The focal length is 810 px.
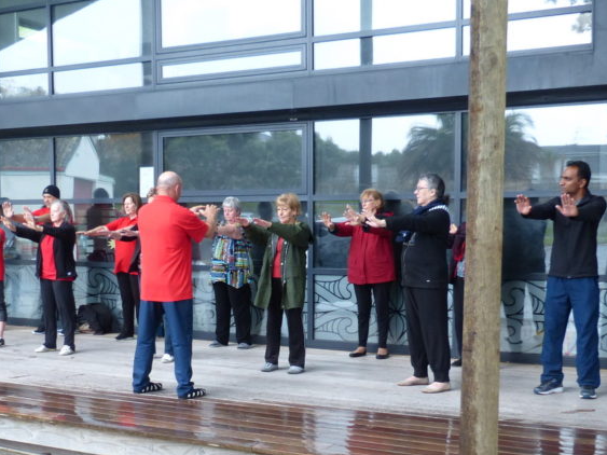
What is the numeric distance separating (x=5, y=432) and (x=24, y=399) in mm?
429

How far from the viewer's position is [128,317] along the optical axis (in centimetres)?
947

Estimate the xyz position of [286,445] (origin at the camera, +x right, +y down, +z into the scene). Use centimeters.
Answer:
(-10, 127, 470)

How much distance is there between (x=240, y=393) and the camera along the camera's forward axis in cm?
644

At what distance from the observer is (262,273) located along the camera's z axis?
743 cm

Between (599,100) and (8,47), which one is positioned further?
(8,47)

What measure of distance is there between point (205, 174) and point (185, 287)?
3.42 m

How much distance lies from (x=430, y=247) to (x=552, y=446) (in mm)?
2079

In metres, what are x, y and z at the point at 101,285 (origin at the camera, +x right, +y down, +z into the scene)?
(-2.55, 0.73, 10.15)

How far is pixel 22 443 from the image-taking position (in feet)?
18.7

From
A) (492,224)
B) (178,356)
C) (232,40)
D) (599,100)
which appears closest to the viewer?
(492,224)

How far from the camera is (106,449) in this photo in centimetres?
519

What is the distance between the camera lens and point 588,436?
5.05 metres

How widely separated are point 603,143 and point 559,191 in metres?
0.58

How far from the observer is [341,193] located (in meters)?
8.67

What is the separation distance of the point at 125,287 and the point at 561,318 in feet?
16.4

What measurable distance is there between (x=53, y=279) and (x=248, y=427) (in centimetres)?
414

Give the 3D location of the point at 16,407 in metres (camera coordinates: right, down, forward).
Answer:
(-2.06, 1.29, 5.74)

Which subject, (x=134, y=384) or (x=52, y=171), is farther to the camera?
(x=52, y=171)

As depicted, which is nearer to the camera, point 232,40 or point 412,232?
point 412,232

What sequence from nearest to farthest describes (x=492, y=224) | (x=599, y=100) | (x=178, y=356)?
1. (x=492, y=224)
2. (x=178, y=356)
3. (x=599, y=100)

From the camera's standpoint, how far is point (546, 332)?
650 cm

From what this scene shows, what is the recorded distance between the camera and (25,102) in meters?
10.3
